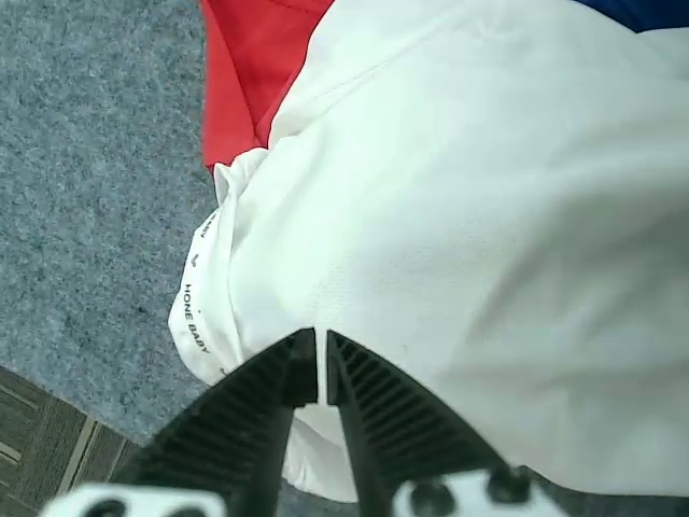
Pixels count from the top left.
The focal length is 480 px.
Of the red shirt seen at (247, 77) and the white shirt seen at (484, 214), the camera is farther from the red shirt.
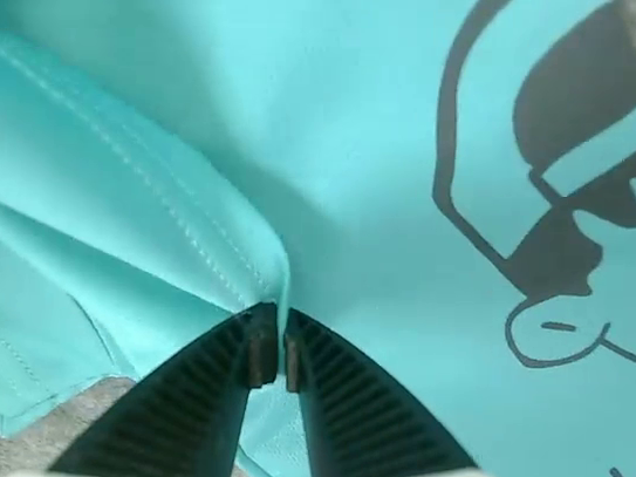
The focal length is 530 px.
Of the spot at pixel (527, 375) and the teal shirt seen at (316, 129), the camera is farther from the spot at pixel (527, 375).
